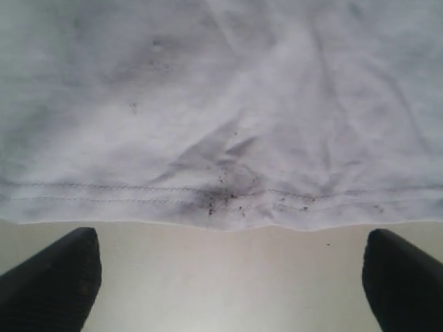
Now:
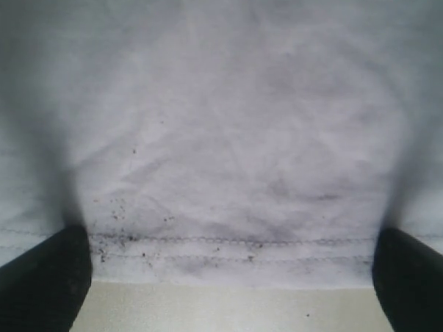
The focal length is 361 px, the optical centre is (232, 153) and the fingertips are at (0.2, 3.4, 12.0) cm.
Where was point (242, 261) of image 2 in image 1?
[299, 210]
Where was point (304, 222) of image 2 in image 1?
[339, 180]
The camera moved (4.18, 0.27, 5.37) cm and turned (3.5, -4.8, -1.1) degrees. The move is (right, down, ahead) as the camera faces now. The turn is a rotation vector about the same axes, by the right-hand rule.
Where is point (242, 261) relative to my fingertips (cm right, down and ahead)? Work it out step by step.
In image 1: (299, 210)
Lens distortion: small
Without the rotation = (299, 210) rotated by (-3.5, 4.8, 1.1) degrees = (330, 236)
Shift in x = 330 - 242 = 88 px
Pixels from centre = 330 - 232 = 98 px
Depth = (focal length × move right - pixels from centre × move ahead) / shift = (361 × 4.18 - 98 × 5.37) / 88 = (1508.98 - 526.26) / 88 = 982.72 / 88 = 11.2 cm
Right of the camera = (x - centre x) × depth / focal length = (242 - 232) × 11.2 / 361 = 0.3 cm
Down from the camera = (y - centre y) × depth / focal length = (261 - 153) × 11.2 / 361 = 3.4 cm
From the fingertips = (right, down, depth) - fingertips = (0.3, 3.4, 11.2) - (0.2, 3.4, 12.0) = (0.1, 0.0, -0.8) cm
Between the fingers? yes
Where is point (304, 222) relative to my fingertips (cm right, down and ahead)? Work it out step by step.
In image 1: (339, 180)
Lens distortion: small
Without the rotation = (339, 180) rotated by (-3.5, 4.8, 1.1) degrees = (373, 206)
Shift in x = 373 - 304 = 69 px
Pixels from centre = 373 - 232 = 141 px
Depth = (focal length × move right - pixels from centre × move ahead) / shift = (361 × 4.18 - 141 × 5.37) / 69 = (1508.98 - 757.17) / 69 = 751.81 / 69 = 10.9 cm
Right of the camera = (x - centre x) × depth / focal length = (304 - 232) × 10.9 / 361 = 2.2 cm
Down from the camera = (y - centre y) × depth / focal length = (222 - 153) × 10.9 / 361 = 2.1 cm
From the fingertips = (right, down, depth) - fingertips = (2.2, 2.1, 10.9) - (0.2, 3.4, 12.0) = (2.0, -1.3, -1.1) cm
Between the fingers? maybe
